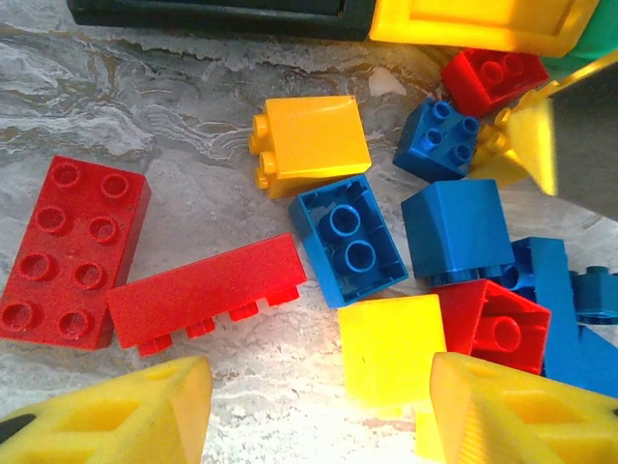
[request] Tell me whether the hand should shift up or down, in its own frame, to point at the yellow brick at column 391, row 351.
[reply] down
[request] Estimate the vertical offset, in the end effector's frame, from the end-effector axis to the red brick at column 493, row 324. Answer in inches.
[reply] 0.9 inches down
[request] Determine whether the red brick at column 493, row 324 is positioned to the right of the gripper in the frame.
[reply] yep
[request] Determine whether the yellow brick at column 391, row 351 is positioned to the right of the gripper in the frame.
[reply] yep
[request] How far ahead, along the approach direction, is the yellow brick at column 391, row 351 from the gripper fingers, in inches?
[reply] about 1.5 inches
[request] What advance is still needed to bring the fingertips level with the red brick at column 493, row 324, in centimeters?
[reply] about 4.7 centimeters
